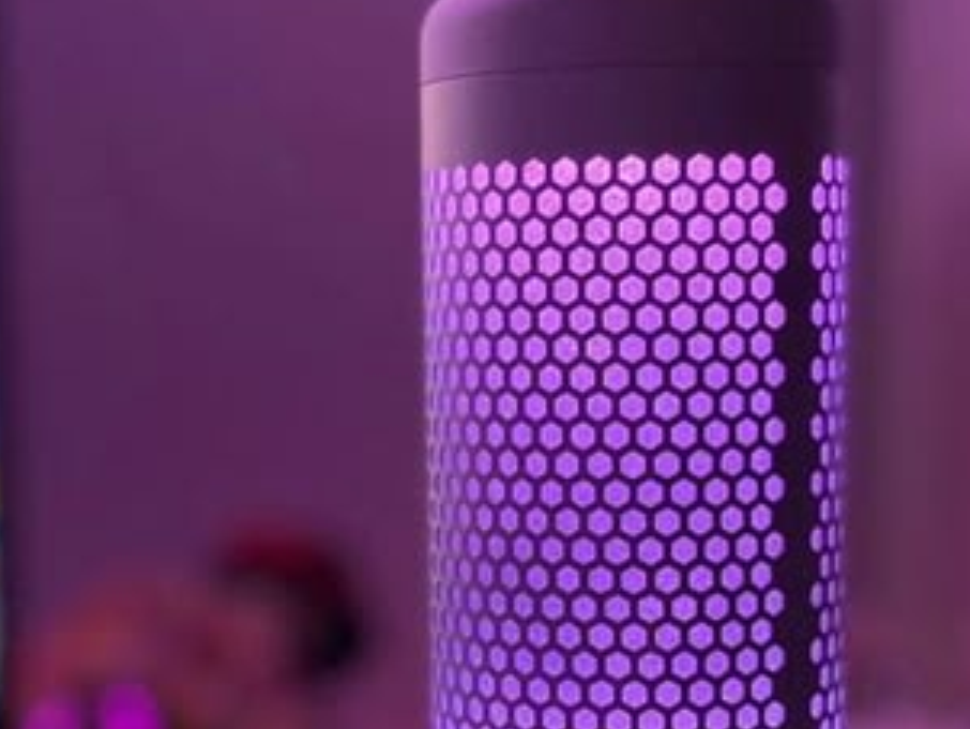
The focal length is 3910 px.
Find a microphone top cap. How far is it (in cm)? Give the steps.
Position in the image: (631, 20)
Opposite edges: (422, 27), (836, 17)
Apparent size = √((836 - 422)² + (27 - 17)²) = 414 px
Physical size ≈ 5.0 cm
Distance from the camera = focal length · physical size / apparent size = 3910 · 5.0 / 414 = 47.2 cm
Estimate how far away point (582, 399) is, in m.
0.481
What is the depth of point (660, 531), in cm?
48.2
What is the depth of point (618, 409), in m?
0.480
